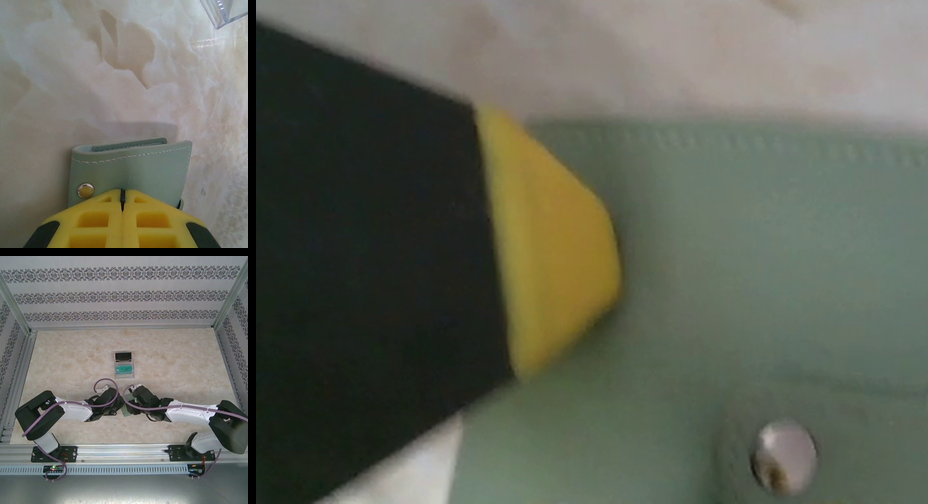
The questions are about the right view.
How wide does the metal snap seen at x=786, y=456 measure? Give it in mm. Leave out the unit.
10
